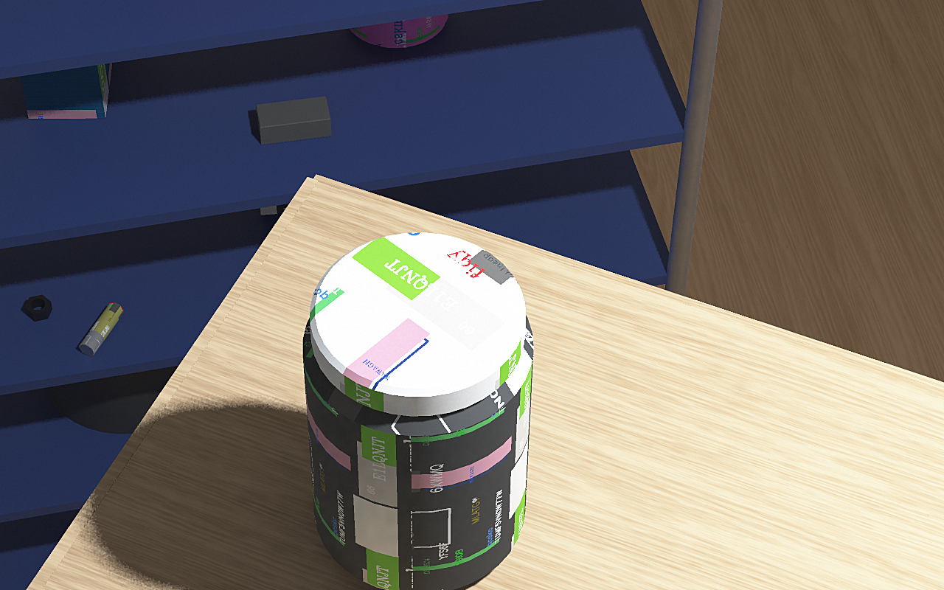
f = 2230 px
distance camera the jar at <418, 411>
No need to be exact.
It's about 79 centimeters away.
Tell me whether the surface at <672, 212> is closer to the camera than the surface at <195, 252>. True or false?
false
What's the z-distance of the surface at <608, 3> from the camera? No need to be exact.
I'd estimate 188 centimeters.
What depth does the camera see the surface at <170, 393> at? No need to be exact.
It's 94 centimeters away.
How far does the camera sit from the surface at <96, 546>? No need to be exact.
Estimated at 89 centimeters.
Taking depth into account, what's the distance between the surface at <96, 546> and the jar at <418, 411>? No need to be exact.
About 18 centimeters.
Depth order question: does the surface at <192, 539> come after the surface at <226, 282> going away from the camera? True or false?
false
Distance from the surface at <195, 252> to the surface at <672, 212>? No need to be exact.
Approximately 70 centimeters.
